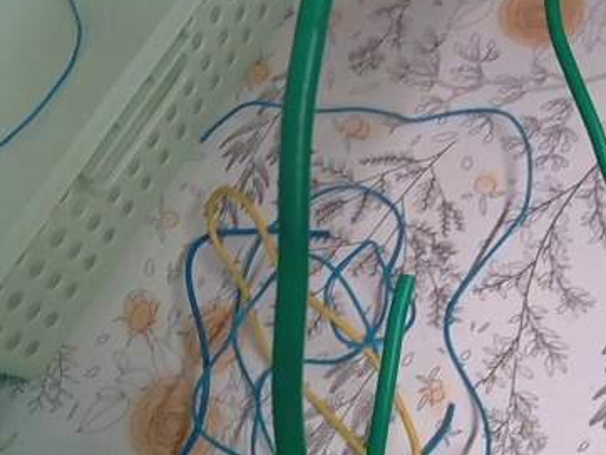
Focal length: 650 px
Between the spot at pixel (330, 127) and the spot at pixel (317, 452), the greater distance from the camera belongs to the spot at pixel (330, 127).
The camera is separated from the pale basket @ (106, 250) by twenty-nine centimetres.
The spot at pixel (590, 52) lies at roughly thirty-one centimetres from the camera.
From the lens, the spot at pixel (248, 153) is about thirty-two centimetres away.
In this photo, of the spot at pixel (489, 258) and the spot at pixel (345, 34), the more distant one is the spot at pixel (345, 34).
A string stretched from the spot at pixel (489, 258) to the pale basket @ (106, 250) would measure seventeen centimetres.
The camera is separated from the spot at pixel (218, 44) by thirty centimetres.
The spot at pixel (590, 52) and the spot at pixel (345, 34) are twelve centimetres apart.
